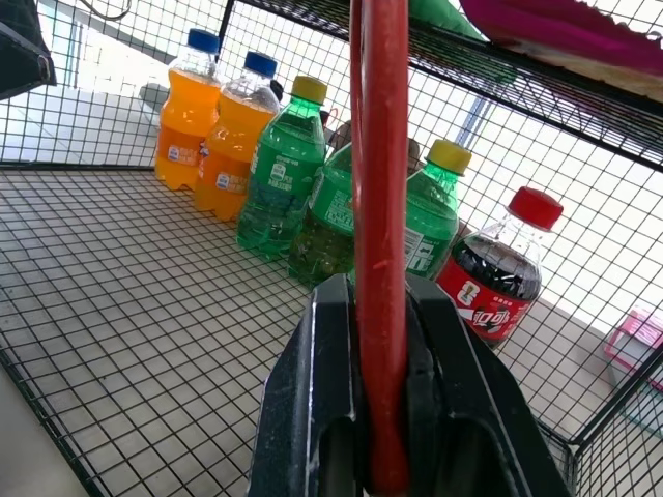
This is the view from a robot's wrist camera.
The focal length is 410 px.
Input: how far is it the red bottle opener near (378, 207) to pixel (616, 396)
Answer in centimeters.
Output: 32 centimeters.
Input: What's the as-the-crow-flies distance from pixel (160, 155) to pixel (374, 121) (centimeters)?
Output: 40 centimeters.
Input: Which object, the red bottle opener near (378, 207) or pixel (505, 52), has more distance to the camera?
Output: Pixel (505, 52).
